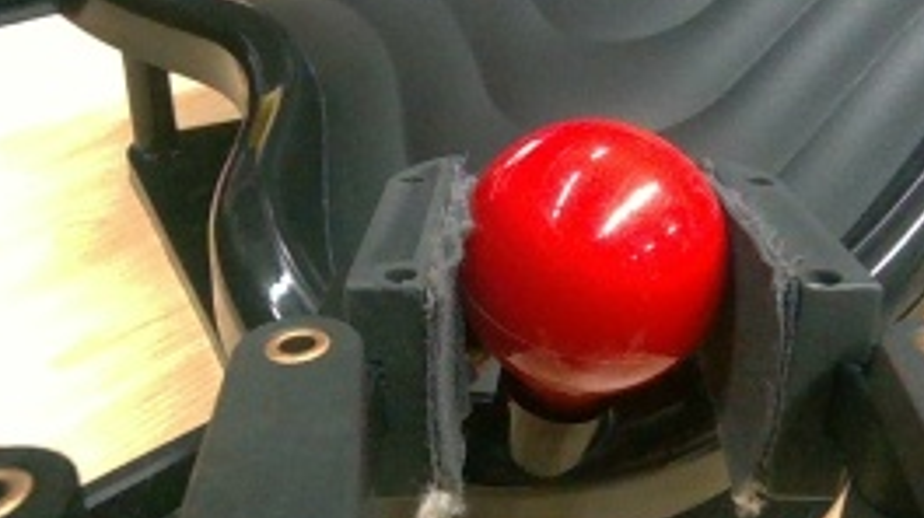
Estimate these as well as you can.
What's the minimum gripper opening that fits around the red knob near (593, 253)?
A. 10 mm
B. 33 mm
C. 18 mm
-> B
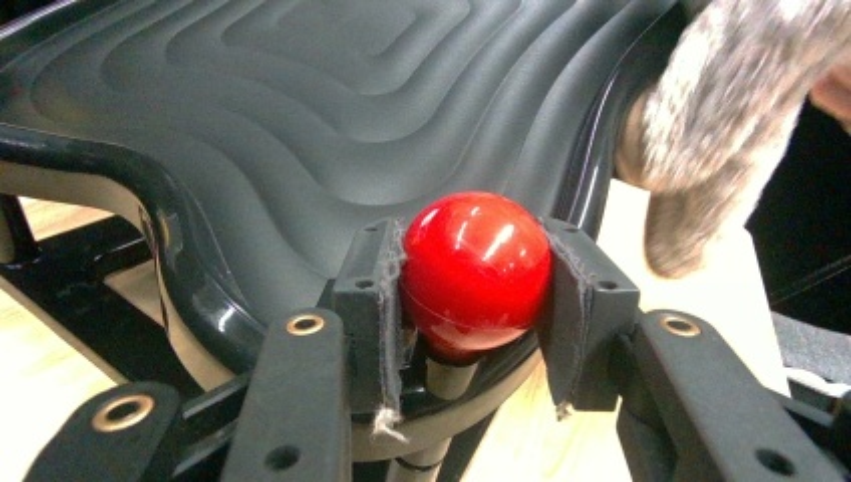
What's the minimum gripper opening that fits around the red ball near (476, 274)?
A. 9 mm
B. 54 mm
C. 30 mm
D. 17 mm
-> C
